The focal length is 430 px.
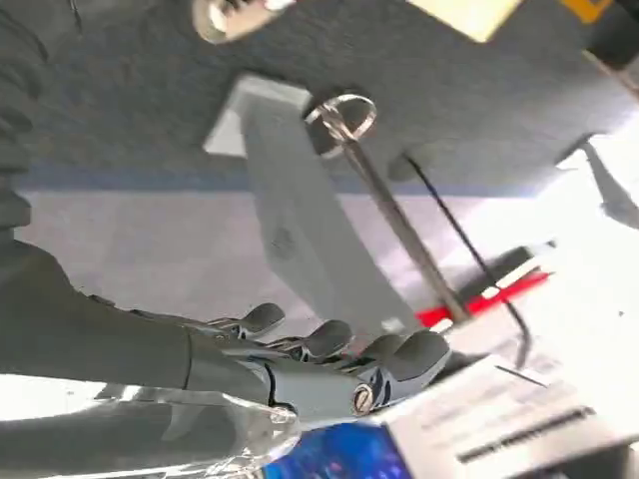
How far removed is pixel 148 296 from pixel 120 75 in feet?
4.345

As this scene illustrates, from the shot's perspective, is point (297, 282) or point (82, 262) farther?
point (82, 262)

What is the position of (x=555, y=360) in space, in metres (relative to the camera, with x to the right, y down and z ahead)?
(2.701, 1.390, 4.907)

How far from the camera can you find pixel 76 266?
1.742m

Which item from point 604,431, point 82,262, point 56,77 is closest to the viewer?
point 56,77

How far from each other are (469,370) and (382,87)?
3.732ft

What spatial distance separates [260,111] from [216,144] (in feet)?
0.663

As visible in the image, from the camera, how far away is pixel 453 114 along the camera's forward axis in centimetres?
214.5

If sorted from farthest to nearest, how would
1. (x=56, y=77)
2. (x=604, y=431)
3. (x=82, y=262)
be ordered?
(x=604, y=431)
(x=82, y=262)
(x=56, y=77)

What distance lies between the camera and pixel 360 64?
155.4 centimetres

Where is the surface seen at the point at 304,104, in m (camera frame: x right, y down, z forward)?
(-0.057, -0.492, 1.574)

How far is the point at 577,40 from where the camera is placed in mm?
2100

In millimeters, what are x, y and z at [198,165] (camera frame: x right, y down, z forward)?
(-445, -273, 1583)

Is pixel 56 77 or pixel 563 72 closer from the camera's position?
pixel 56 77

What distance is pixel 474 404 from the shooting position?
17.891 ft

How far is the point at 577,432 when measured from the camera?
4740 millimetres

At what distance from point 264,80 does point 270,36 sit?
0.133m

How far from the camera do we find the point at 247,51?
4.207 feet

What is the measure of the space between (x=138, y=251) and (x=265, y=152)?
86.6cm

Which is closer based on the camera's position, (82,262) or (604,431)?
(82,262)

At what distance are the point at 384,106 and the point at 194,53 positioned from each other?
0.889 meters

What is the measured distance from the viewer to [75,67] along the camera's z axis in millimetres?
1073

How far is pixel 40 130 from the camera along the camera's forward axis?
1.172 meters
